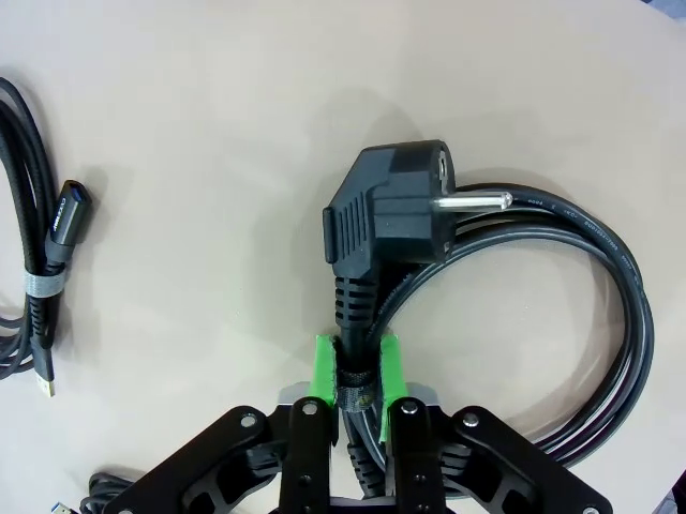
Q1. If you measured from the camera, would the surface at <668, 330> or the surface at <427, 409> be closer?
A1. surface at <427, 409>

Q2. I need to know which of the surface at <555, 305> and the surface at <118, 140> is farther from the camera.
A2. surface at <555, 305>

Q3. Measured from the camera, is the surface at <215, 487> farther than the surface at <40, 350>? Yes or no?
A3. No

Q4. Estimate the camera's range to the surface at <167, 387>. [centimetres] Digits only.
A4. 17

Q5. How far is the surface at <118, 140> from the surface at <167, 387>? [centimetres] Digits only.
A5. 11

Q6. Please compute the straight-line distance between the surface at <40, 350> and the surface at <215, 487>. [centimetres] Digits only.
A6. 13

